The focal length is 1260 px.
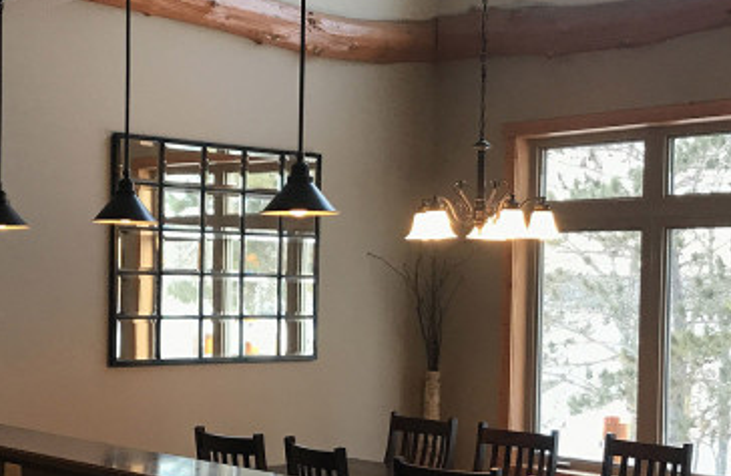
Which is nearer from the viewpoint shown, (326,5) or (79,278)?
(79,278)

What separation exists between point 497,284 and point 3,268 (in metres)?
2.77

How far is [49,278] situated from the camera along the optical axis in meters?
5.39

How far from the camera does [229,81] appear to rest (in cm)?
616

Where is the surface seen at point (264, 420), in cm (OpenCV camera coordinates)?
(-50, 91, 624)

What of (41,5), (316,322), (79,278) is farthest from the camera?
(316,322)

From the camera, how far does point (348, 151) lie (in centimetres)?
674

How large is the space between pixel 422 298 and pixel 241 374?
1.33 m

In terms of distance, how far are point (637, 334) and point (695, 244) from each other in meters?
0.54

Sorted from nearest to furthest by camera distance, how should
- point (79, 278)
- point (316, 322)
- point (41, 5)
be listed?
point (41, 5) < point (79, 278) < point (316, 322)

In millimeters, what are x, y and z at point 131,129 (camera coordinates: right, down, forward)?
(-1062, -494, 5697)

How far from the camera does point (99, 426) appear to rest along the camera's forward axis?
18.2ft

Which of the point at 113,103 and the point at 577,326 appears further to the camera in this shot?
the point at 577,326

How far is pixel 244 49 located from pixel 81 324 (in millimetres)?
1645

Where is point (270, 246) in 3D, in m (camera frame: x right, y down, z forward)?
(-0.48, 0.04, 6.30)

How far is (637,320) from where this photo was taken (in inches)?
254

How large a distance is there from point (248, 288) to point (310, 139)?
89cm

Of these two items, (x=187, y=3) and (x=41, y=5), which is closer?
(x=41, y=5)

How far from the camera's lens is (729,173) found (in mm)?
6137

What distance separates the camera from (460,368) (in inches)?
276

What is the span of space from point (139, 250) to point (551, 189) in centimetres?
232

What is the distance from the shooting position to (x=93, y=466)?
3.70m

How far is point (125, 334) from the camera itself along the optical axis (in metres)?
5.65
